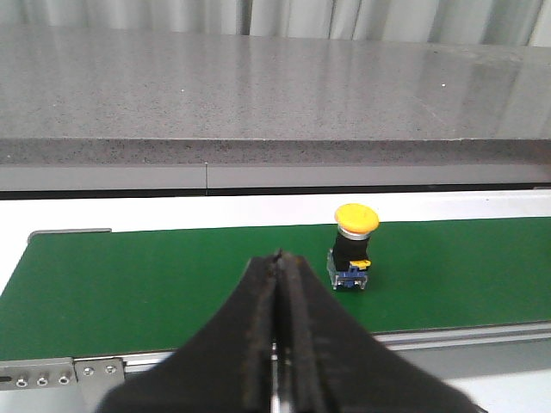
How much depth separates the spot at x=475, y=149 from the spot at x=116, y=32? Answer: approx. 15.5 inches
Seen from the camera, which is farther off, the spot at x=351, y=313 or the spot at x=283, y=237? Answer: the spot at x=283, y=237
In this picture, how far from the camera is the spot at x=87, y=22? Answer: approx. 41.7 inches
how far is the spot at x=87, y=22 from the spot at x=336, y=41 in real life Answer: approx. 24.8 inches
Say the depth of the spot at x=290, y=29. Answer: approx. 44.3 inches
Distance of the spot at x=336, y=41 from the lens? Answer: approx. 43.8 inches
